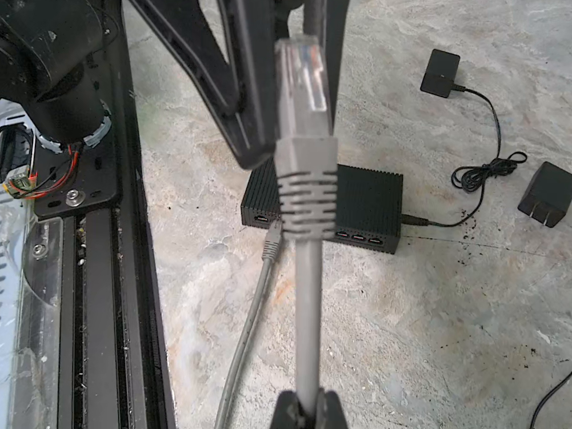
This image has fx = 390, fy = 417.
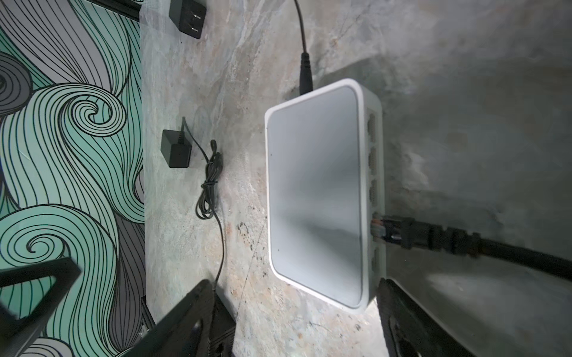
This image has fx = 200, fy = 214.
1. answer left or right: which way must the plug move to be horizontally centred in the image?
left
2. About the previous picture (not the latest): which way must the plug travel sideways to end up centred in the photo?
left
